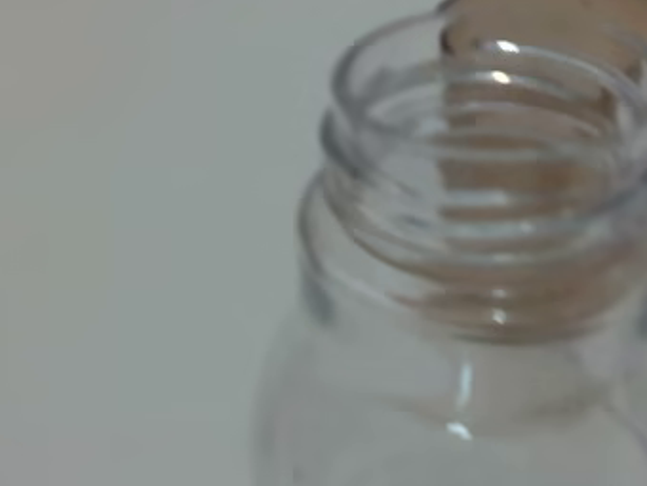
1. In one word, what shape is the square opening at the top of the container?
Round
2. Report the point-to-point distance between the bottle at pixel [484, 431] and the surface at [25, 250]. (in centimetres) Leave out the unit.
17.3
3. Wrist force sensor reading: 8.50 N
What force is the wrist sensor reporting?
8.50 N
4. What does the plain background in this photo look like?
A smooth, pale grey surface
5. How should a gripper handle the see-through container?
Grip it gently and keep it upright so that its thin walls aren't squashed.
